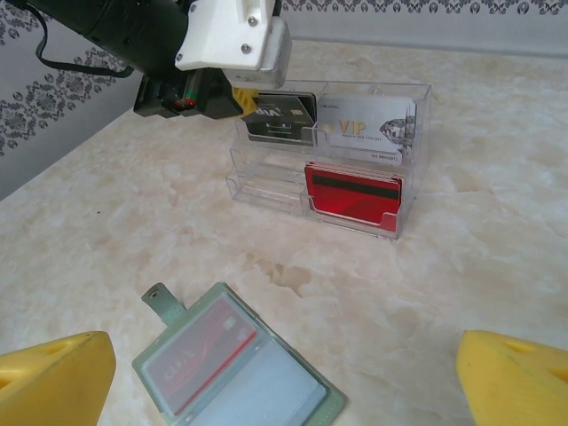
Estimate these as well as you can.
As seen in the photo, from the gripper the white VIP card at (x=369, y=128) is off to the right.
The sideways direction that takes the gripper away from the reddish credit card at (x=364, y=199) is left.
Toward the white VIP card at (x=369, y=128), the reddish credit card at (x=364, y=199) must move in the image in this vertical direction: up.
